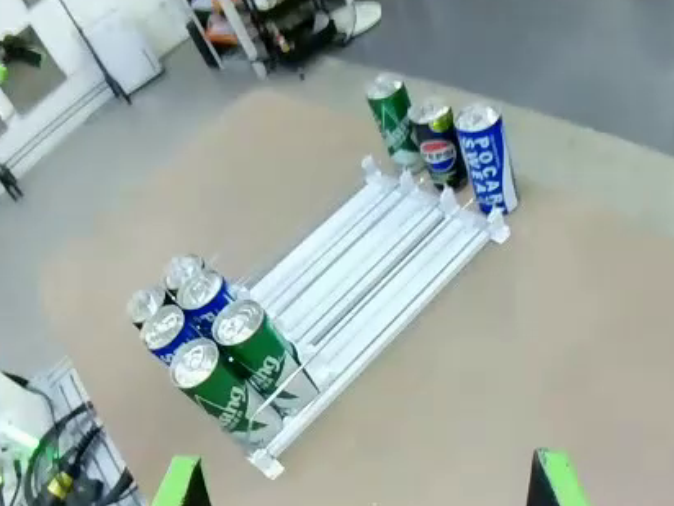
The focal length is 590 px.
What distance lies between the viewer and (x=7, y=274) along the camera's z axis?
307.6 centimetres

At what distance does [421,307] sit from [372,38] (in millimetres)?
2795

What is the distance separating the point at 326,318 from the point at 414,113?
0.863 ft

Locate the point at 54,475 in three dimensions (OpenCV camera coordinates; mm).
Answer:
(-462, 351, 839)

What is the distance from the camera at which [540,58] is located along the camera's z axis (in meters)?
2.426

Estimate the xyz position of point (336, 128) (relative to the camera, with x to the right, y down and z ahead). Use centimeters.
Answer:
(-0.3, -20.2, 95.4)

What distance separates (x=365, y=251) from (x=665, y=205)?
4.457 feet

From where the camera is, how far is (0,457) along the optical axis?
86.4cm

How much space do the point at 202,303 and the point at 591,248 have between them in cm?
41.2

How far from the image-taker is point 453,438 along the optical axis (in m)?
0.525

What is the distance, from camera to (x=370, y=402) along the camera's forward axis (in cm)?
58.6

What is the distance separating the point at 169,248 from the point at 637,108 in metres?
1.827

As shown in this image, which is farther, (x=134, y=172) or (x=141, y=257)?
(x=134, y=172)

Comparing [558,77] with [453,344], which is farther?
[558,77]

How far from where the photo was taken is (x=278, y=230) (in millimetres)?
833

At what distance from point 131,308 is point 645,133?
6.171 feet

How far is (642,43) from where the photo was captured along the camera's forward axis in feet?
7.396

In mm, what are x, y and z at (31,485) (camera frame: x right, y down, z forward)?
(-515, 377, 847)

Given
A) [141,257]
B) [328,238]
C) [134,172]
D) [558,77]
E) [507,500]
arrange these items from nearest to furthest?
[507,500], [328,238], [141,257], [558,77], [134,172]

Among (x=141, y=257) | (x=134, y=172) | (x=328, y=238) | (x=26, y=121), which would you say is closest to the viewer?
(x=328, y=238)

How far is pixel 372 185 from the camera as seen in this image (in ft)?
2.643

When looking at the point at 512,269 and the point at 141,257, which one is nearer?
the point at 512,269

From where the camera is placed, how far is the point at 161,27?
166.65 inches
